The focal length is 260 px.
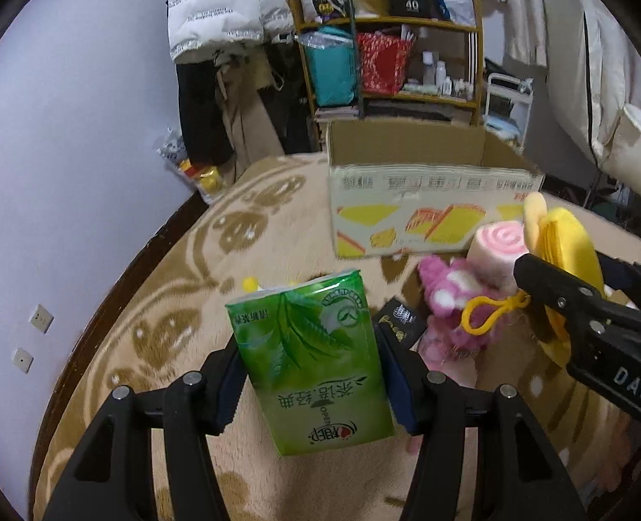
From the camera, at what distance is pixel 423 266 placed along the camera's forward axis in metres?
0.251

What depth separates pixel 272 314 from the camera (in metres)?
0.088

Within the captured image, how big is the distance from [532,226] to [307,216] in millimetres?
283

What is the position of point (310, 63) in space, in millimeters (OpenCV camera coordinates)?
(-31, -740, 759)

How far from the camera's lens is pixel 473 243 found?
0.791 feet

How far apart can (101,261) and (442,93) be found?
1.538 metres

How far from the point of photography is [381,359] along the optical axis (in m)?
0.092

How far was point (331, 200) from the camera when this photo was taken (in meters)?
0.235

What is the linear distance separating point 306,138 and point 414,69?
58.5cm

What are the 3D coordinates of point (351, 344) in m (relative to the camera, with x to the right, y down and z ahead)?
(0.011, 0.029, 0.085)

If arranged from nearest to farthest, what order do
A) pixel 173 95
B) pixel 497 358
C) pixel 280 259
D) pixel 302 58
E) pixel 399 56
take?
pixel 497 358, pixel 280 259, pixel 399 56, pixel 302 58, pixel 173 95

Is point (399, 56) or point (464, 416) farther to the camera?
point (399, 56)

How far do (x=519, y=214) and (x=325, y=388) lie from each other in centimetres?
29.4

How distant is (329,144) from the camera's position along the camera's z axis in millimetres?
253

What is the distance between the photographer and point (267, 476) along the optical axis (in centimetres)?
15.5

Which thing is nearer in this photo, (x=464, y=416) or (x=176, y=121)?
(x=464, y=416)

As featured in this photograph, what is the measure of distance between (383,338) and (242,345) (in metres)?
0.053

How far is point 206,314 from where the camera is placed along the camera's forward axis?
0.905 feet

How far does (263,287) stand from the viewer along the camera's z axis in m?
0.282

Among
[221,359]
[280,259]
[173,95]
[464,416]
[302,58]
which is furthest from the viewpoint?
[173,95]

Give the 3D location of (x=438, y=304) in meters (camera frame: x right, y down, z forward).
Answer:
(0.093, 0.035, 0.186)

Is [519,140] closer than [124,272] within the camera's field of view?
Yes

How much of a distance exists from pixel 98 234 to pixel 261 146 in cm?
78.6
